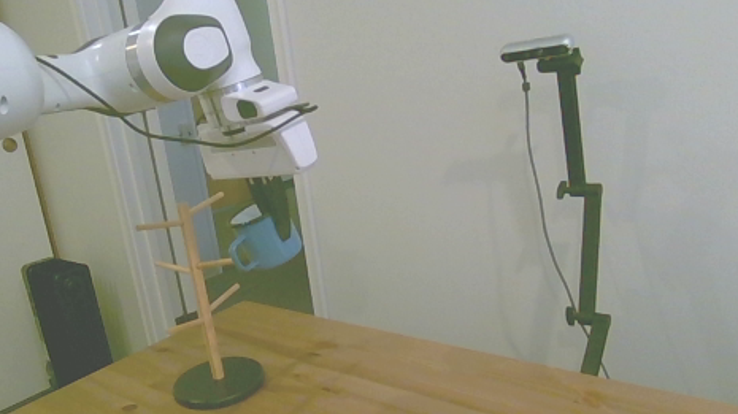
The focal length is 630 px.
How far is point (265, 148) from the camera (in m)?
0.793
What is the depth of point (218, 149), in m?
0.867
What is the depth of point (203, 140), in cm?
87.4
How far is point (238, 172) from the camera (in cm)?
85.4
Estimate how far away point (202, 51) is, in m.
0.698
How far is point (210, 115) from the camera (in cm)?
79.4
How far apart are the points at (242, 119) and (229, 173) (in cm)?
11.9
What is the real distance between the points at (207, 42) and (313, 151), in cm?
18.0
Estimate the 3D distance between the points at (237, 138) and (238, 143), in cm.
0.7
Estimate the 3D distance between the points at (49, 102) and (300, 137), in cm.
28.1
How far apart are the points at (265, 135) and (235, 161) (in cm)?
8.2
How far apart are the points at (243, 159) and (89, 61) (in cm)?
22.0
